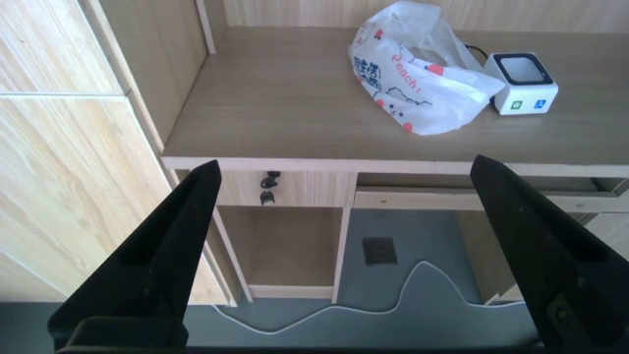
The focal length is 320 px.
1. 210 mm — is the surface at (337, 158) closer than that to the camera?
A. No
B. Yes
A
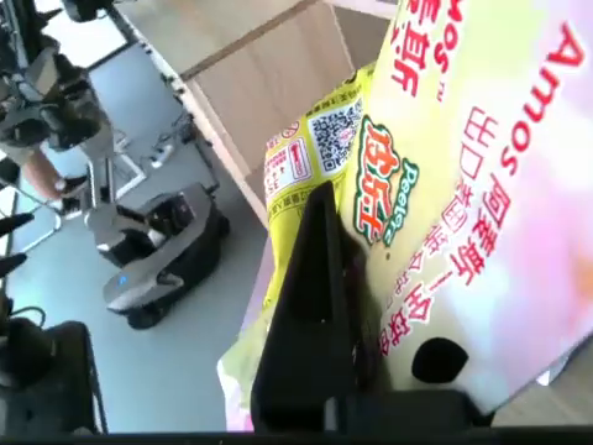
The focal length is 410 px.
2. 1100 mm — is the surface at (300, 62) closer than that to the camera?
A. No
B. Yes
B
